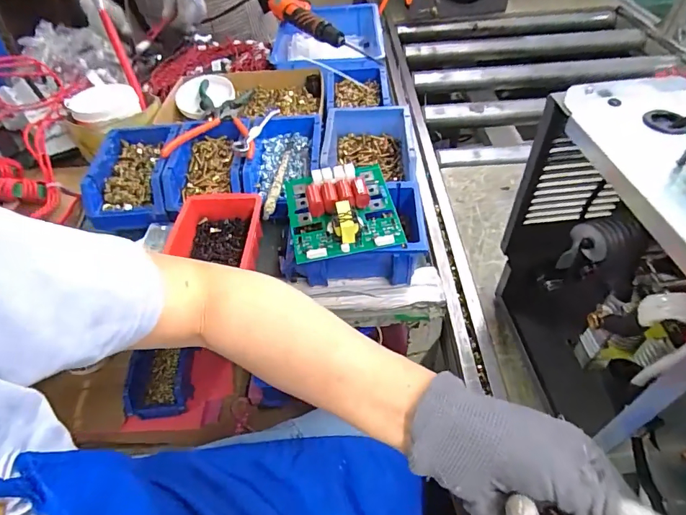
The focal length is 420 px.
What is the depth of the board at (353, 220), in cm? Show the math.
Endpoints: (289, 225), (395, 207)
Real span: about 11.8 cm
Span in the image = sqrt((395 - 289)^2 + (225 - 207)^2) = 108 px
Distance from the camera = focal length * real span / span in the image = 420 * 11.8 / 108 = 45.9 cm
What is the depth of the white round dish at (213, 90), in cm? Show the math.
Endpoints: (177, 109), (229, 79)
Real span: about 10.3 cm
Span in the image = sqrt((229 - 177)^2 + (109 - 79)^2) = 60 px
Distance from the camera = focal length * real span / span in the image = 420 * 10.3 / 60 = 72.1 cm
